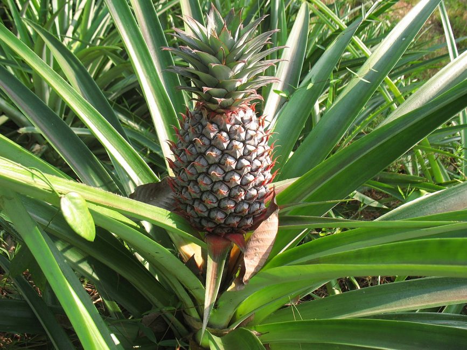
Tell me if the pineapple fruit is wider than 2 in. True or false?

True

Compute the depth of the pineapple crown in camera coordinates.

31.9 in

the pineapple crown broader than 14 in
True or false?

False

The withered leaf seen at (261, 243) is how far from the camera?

31.3 in

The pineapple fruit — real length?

11.7 in

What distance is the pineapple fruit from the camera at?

32.1 in

